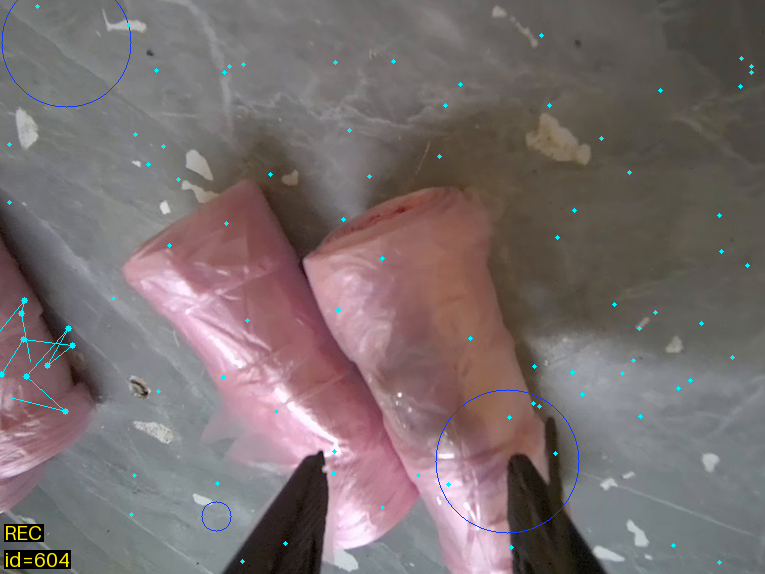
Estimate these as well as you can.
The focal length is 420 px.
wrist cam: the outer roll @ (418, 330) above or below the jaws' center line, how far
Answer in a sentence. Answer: To line the gripper up with the outer roll @ (418, 330) in its own frame, it must move 3.0 centimeters up.
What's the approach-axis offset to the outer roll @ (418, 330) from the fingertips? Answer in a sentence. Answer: The along-axis distance from the fingertips to the outer roll @ (418, 330) works out to 1.2 centimeters.
